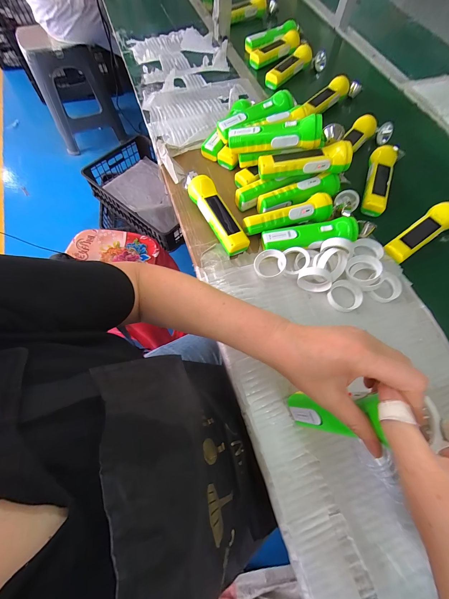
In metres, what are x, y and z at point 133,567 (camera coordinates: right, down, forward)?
(-0.046, 0.135, 0.127)

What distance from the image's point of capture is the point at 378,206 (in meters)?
0.460

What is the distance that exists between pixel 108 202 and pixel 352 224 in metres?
1.073

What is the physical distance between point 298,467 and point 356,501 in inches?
3.00

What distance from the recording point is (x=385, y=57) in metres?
0.628

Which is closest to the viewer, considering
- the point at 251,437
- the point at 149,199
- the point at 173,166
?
the point at 251,437

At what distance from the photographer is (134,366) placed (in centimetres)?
21.3

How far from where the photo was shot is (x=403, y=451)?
17.5 centimetres

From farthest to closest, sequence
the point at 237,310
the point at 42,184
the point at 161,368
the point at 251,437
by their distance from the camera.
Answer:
the point at 42,184 → the point at 251,437 → the point at 237,310 → the point at 161,368

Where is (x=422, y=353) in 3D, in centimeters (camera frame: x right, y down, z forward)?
(29.3, 8.1, 37.2)

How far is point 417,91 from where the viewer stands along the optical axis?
0.588m

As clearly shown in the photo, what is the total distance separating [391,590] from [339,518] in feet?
0.253

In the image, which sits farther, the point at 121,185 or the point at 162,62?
the point at 121,185

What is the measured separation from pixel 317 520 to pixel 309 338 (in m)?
0.237

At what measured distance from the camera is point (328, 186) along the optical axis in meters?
0.445

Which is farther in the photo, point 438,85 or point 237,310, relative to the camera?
point 438,85

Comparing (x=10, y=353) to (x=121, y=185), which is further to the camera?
(x=121, y=185)

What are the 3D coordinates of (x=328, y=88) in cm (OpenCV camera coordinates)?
(23.1, -46.7, 55.4)

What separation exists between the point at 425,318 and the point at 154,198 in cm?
115.2

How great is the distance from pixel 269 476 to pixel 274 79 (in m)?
0.794

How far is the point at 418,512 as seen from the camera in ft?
0.520

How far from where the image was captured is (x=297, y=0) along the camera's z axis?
71.1cm

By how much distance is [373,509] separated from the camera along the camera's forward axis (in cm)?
30.4
